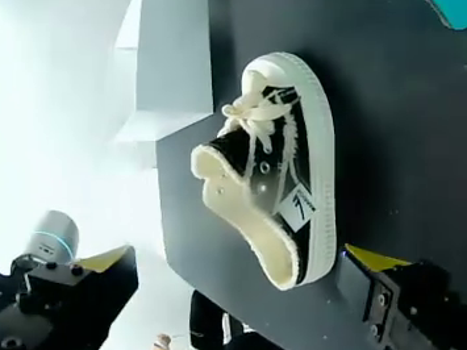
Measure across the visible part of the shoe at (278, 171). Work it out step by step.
True size ≈ 14.0 cm
Edges: (193, 173), (335, 170)
Size in pixels = √((335 - 193)² + (173 - 170)²) = 142 px
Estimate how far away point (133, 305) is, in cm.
142.1
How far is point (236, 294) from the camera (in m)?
0.447
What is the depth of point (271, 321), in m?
0.360
